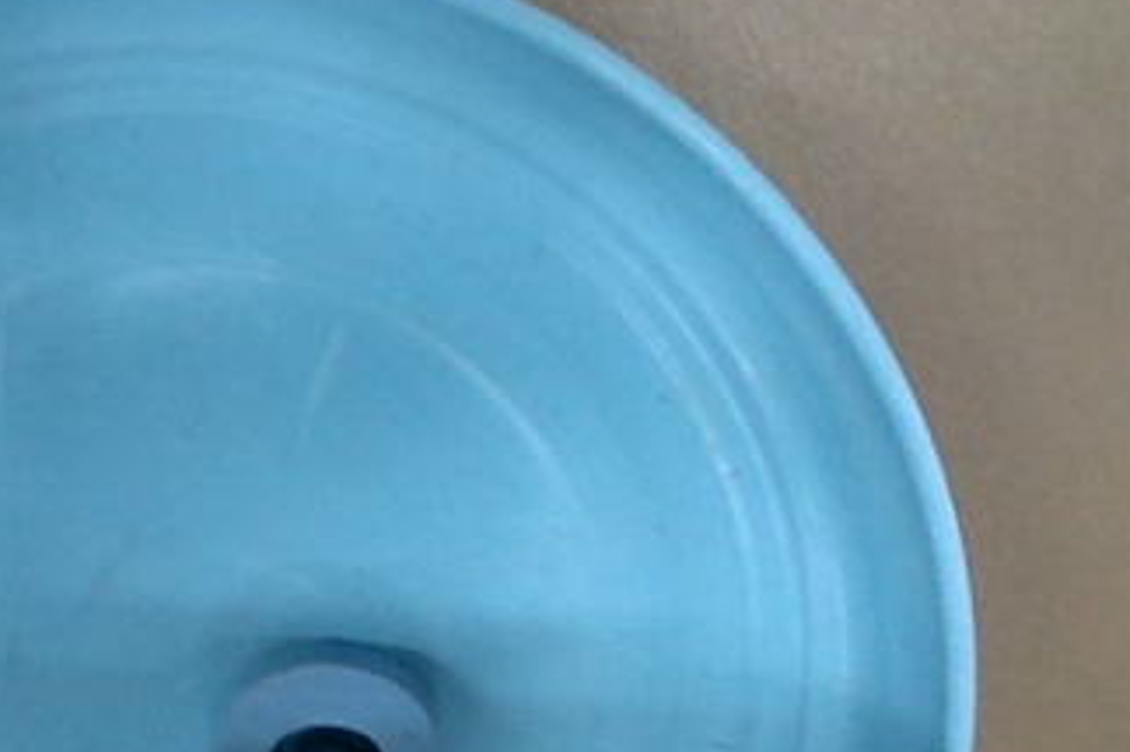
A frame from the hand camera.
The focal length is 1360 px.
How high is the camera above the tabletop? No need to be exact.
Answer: The camera is at 0.17 meters.
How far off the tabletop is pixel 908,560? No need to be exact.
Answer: It's 0.02 meters up.
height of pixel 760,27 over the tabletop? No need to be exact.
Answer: Its height is 0.00 meters.
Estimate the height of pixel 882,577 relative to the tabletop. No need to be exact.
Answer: Its height is 0.02 meters.
